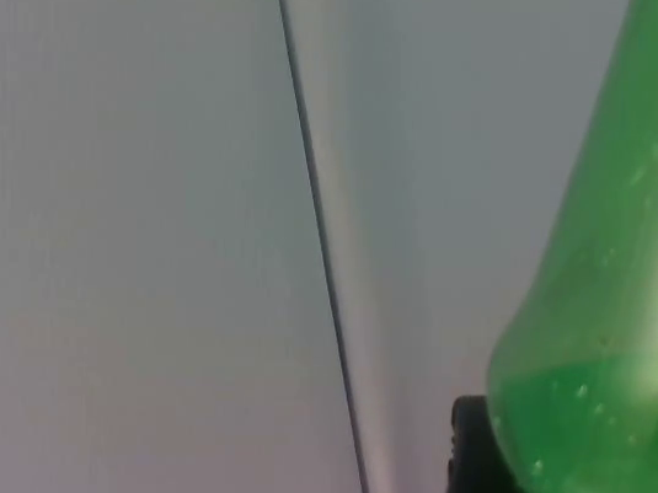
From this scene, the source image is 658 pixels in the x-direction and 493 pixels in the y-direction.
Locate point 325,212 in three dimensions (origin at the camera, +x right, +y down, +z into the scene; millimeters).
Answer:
(-1, -13, 275)

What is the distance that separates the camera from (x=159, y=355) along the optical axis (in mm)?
266

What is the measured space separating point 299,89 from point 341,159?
0.029 metres

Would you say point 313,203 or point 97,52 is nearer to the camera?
point 97,52

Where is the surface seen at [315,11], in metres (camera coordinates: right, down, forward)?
(-0.005, -0.079, 0.256)

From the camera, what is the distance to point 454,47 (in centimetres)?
27.7

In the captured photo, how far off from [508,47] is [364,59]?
2.35 inches

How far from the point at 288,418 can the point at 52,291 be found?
9.9 cm

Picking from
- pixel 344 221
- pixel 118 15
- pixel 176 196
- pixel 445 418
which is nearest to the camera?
pixel 445 418

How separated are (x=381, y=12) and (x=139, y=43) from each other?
0.084 m

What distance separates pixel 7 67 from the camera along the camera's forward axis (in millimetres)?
226

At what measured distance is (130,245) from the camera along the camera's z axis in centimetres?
25.3

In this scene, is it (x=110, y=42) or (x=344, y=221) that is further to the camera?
(x=344, y=221)

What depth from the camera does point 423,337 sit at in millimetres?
302

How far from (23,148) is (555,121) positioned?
0.644 feet

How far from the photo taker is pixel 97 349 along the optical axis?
0.847 ft

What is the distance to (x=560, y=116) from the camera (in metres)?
0.301

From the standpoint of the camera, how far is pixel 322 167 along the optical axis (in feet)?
0.886

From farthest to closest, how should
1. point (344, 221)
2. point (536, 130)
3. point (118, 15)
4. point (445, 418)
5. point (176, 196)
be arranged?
point (536, 130) → point (344, 221) → point (176, 196) → point (118, 15) → point (445, 418)

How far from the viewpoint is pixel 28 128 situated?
23.3 cm

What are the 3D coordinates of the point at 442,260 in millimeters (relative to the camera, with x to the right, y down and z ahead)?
(45, 5, 297)

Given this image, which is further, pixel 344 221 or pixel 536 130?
pixel 536 130
